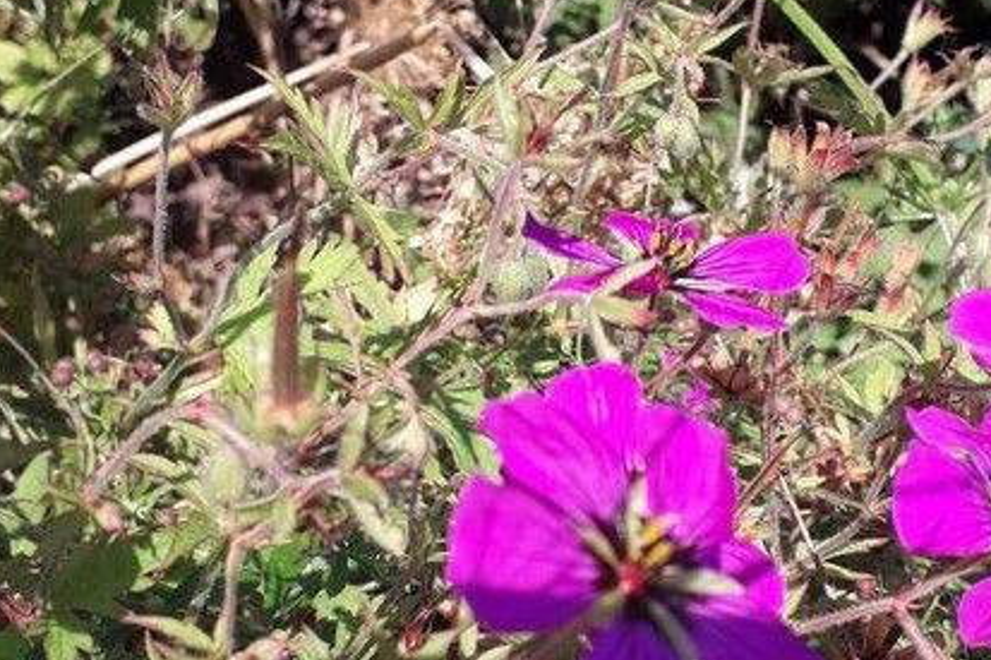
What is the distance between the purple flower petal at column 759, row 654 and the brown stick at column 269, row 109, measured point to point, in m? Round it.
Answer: Roughly 0.17m.
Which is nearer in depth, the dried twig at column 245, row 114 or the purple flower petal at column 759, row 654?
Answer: The purple flower petal.
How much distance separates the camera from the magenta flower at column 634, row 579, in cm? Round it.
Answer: Roughly 18cm.
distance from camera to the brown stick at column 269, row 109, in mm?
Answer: Roughly 333mm.
